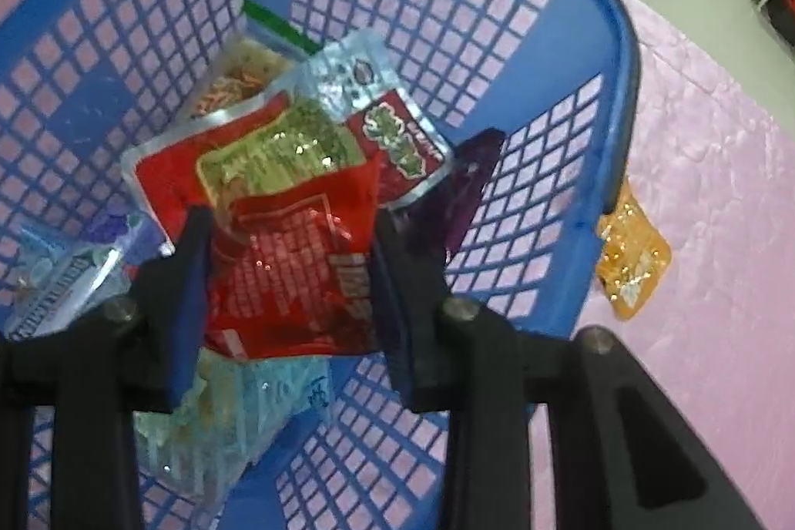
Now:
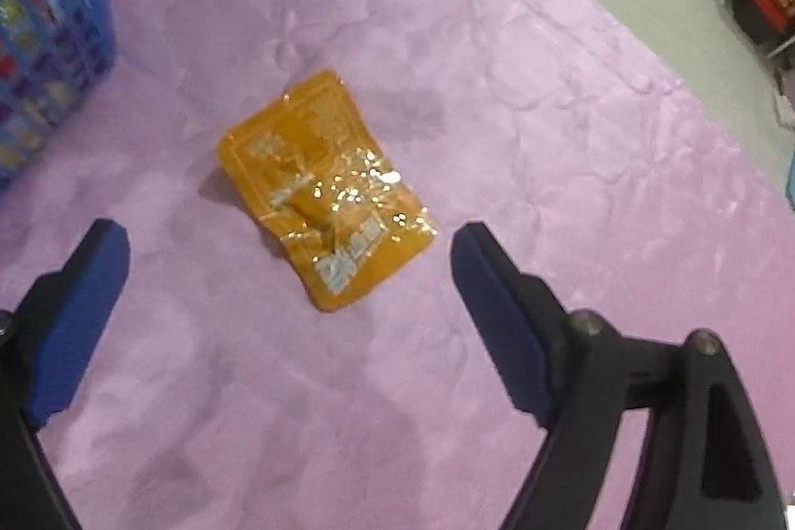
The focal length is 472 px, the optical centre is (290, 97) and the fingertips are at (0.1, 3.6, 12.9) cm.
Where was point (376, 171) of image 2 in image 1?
[638, 216]
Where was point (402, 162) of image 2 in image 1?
[646, 208]
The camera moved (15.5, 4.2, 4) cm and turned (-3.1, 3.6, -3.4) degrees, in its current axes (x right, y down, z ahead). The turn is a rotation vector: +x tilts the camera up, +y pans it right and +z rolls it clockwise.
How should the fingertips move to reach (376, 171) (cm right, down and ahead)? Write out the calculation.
In image 1: (638, 216)
Lens distortion: too large to triangulate
Depth by eye ≈ 19.4 cm
Right of the camera = (x − centre x) × depth ÷ focal length = (376 − 290) × 19.4 ÷ 472 = 3.5 cm
Down from the camera = (y − centre y) × depth ÷ focal length = (171 − 97) × 19.4 ÷ 472 = 3.0 cm
Offset = (right, down, depth) − fingertips = (3.5, 3.0, 19.4) − (0.1, 3.6, 12.9) = (3.4, -0.6, 6.5) cm
Would closing now pinch that exact spot? no
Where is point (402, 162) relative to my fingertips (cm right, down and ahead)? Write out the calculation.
In image 1: (646, 208)
Lens distortion: too large to triangulate
Depth by eye ≈ 20.2 cm
Right of the camera = (x − centre x) × depth ÷ focal length = (402 − 290) × 20.2 ÷ 472 = 4.8 cm
Down from the camera = (y − centre y) × depth ÷ focal length = (162 − 97) × 20.2 ÷ 472 = 2.8 cm
Offset = (right, down, depth) − fingertips = (4.8, 2.8, 20.2) − (0.1, 3.6, 12.9) = (4.7, -0.8, 7.3) cm
Would closing now pinch that exact spot? no
